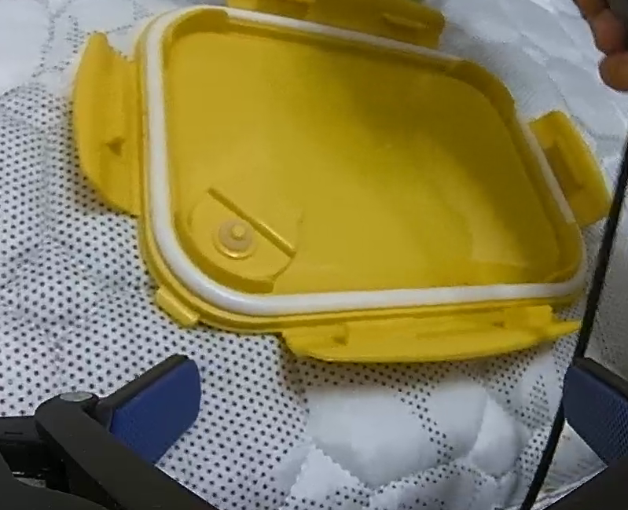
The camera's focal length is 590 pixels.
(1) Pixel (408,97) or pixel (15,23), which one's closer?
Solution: Pixel (15,23).
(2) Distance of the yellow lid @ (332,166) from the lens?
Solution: 0.215 m.
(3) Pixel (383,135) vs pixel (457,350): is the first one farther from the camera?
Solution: Yes.
